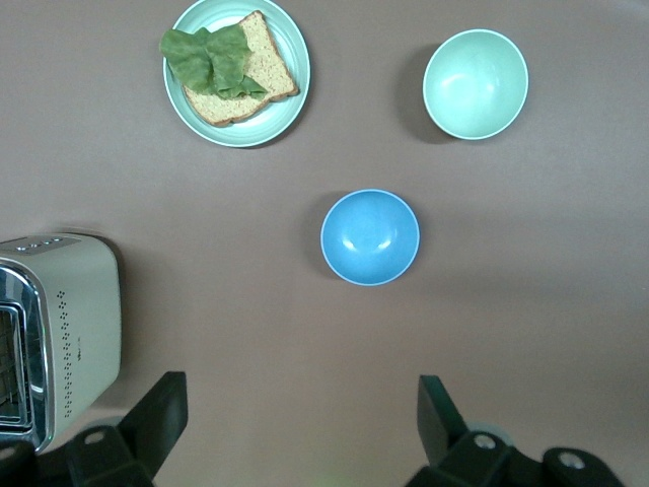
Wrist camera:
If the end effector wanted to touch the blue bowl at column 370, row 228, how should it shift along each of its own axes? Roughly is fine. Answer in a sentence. The TCP reaches the blue bowl at column 370, row 228 after a tool-frame translation of 7 cm right, 5 cm up and 42 cm forward.
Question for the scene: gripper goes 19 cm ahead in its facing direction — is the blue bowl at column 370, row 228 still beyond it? yes
